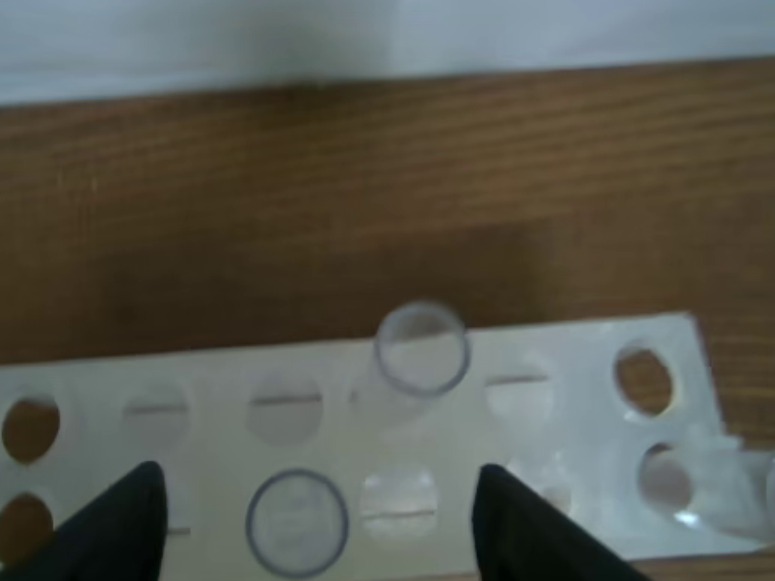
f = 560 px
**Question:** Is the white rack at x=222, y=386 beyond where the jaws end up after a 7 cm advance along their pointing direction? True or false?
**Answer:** False.

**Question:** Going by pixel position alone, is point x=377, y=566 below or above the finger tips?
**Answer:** Below.

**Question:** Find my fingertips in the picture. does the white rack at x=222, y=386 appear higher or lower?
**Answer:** Higher.

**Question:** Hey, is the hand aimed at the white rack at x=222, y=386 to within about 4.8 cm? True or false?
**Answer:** True.

